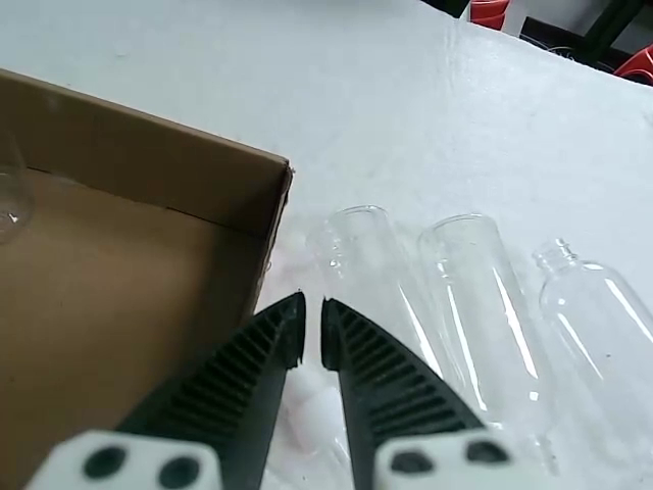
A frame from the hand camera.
- Is point column 389, row 66 nearer than 0.8 m to the camera or not? (yes/no)
= Yes.
- How much more distant than point column 157, row 363 is point column 271, row 14? Use meters. No need to be exact. Just the number.
= 0.16
- distance camera point column 53, row 131
Use meters. No need to be exact. Just the number.
= 0.19
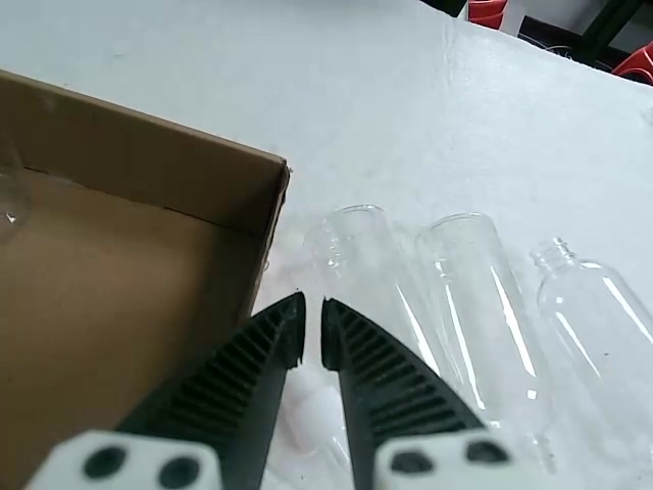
- Is point column 238, row 15 nearer than 0.5 m to the camera or not? (yes/no)
= Yes.
- How much more distant than point column 168, row 451 is point column 570, row 475? Use meters. No need to be exact. Just the number.
= 0.13
- distance camera point column 423, row 124
Use meters. No need to be exact. Just the number.
= 0.32
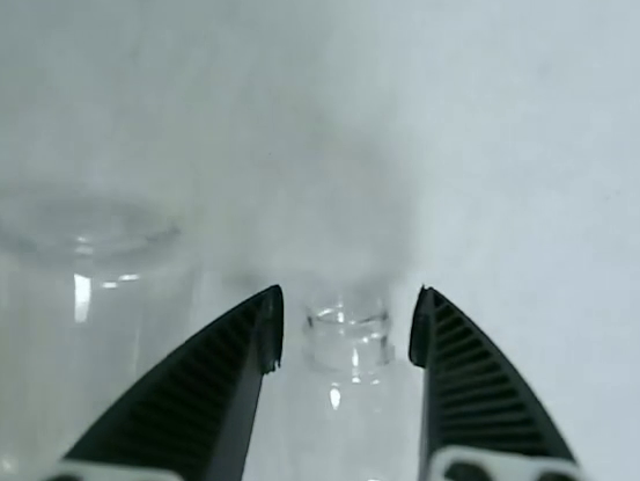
- Is point column 294, row 136 nearer than 0.056 m to the camera or not? (yes/no)
= No.
- How much more distant than point column 134, row 407 is point column 221, row 62? Use meters. No need to be exact. Just the number.
= 0.03
- distance camera point column 624, row 107
Use meters. No need to be exact. Just the number.
= 0.14
